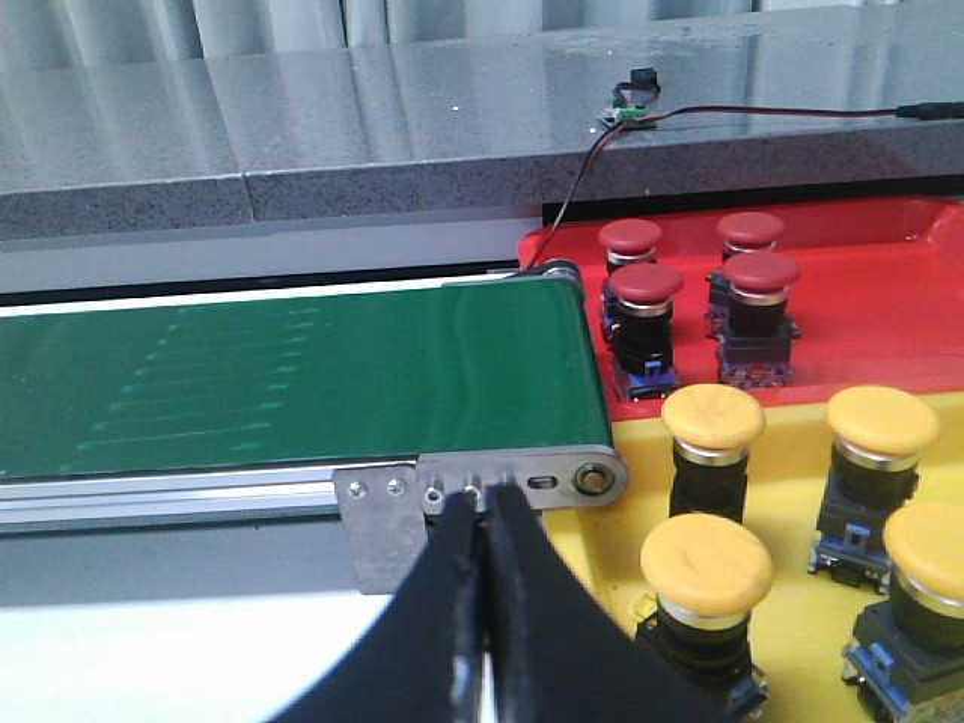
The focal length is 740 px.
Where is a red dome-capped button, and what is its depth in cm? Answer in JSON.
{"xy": [643, 285], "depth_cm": 38.4}
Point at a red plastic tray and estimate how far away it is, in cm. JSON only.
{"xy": [878, 292], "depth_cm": 50.7}
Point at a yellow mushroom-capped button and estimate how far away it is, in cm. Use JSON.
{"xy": [704, 564], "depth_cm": 22.2}
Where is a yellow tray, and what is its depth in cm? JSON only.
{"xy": [802, 625], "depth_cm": 28.9}
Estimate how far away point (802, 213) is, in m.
0.562
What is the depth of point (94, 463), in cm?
30.4
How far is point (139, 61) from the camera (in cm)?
115.9
